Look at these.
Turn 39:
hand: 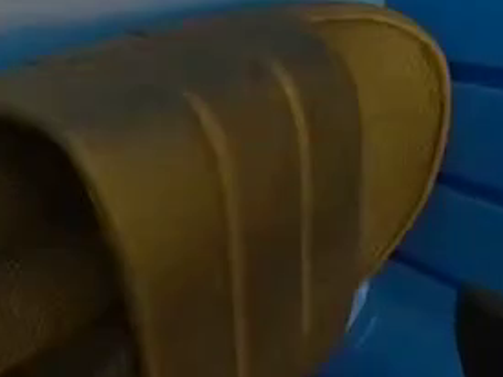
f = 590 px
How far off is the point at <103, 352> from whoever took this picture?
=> 76 mm.
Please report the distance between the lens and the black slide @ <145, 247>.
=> 85 mm.
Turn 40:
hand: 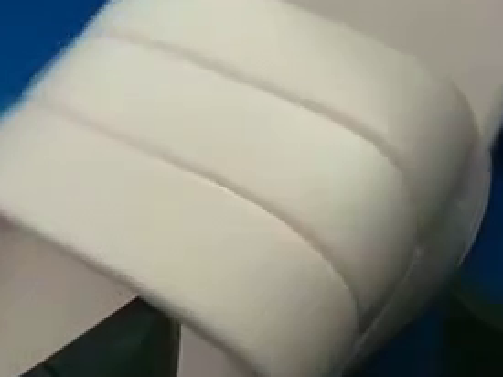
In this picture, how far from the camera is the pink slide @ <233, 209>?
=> 112 mm.
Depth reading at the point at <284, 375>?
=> 105 mm.
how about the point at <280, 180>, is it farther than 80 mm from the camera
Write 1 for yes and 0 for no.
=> 1
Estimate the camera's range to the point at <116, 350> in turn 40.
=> 77 mm.
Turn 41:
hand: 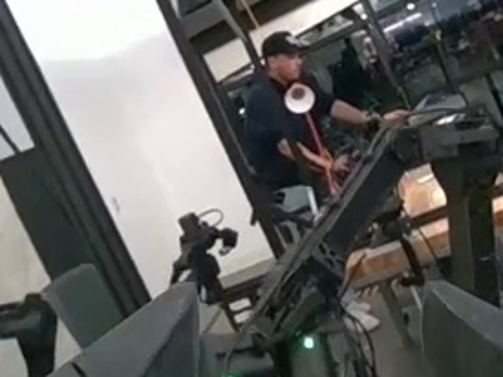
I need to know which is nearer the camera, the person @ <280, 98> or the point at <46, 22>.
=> The person @ <280, 98>.
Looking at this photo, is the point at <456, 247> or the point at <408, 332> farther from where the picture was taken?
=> The point at <408, 332>.
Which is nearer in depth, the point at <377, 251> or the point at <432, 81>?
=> The point at <377, 251>.
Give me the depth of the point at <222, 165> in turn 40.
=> 115 mm.
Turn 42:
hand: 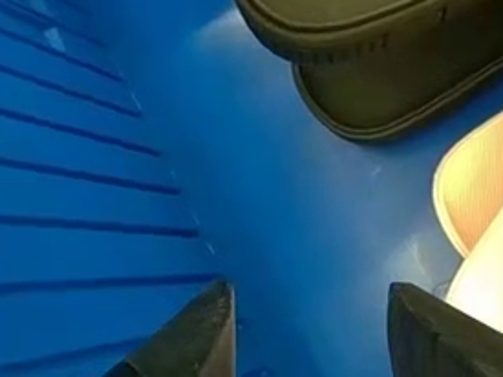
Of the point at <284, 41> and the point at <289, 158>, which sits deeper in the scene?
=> The point at <289, 158>.
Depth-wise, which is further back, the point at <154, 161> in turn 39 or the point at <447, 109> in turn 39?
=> The point at <447, 109> in turn 39.
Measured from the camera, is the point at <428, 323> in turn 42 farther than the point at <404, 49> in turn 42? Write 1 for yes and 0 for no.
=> 0
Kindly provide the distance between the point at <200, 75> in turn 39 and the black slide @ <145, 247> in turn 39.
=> 30 mm.
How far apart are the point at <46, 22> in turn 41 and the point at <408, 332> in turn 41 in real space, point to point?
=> 3134 mm.
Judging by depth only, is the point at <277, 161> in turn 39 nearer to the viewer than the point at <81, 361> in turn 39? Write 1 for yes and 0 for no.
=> 0
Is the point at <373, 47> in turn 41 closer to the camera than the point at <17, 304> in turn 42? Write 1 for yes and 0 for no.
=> 0
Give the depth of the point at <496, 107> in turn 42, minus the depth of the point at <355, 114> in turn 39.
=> 179 mm.
